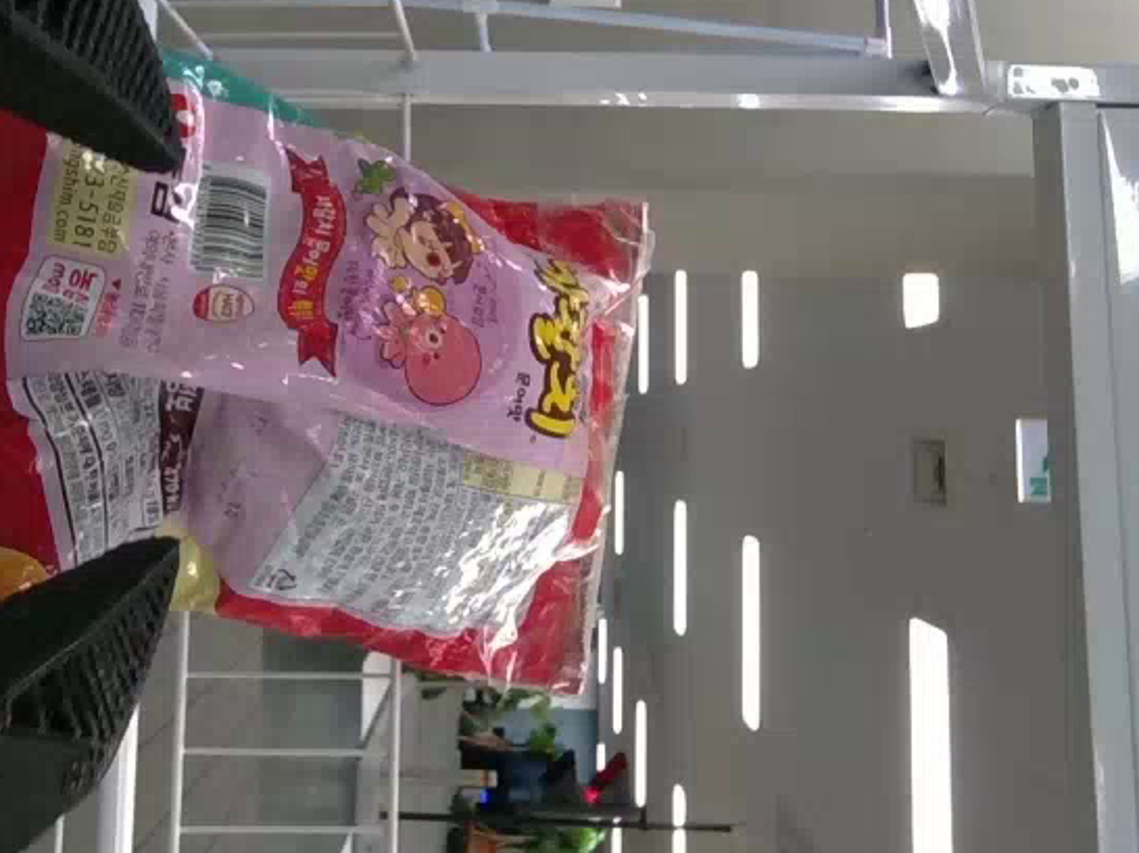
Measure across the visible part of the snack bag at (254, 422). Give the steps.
True size ≈ 14.1 cm
Opposite edges: (246, 617), (269, 97)
Size in the image = √((269 - 246)² + (617 - 97)²) = 521 px
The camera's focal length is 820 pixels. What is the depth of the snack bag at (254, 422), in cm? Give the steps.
Depth = focal length · true size / size in the image = 820 · 14.1 / 521 = 22.2 cm
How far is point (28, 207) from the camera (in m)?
0.178
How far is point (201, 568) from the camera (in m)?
0.214
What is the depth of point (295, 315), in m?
0.199
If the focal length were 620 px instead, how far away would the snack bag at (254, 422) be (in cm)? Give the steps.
Depth = focal length · true size / size in the image = 620 · 14.1 / 521 = 16.8 cm
